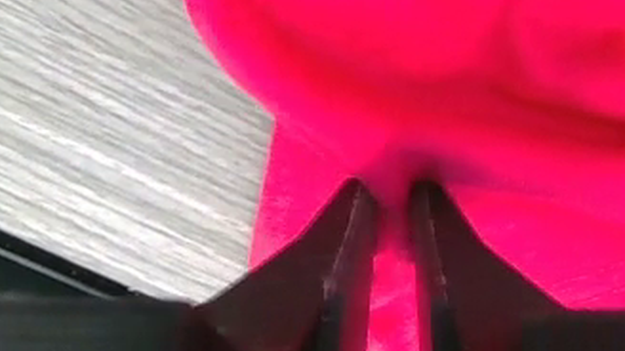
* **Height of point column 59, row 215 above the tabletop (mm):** 0
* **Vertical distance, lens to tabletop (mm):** 134
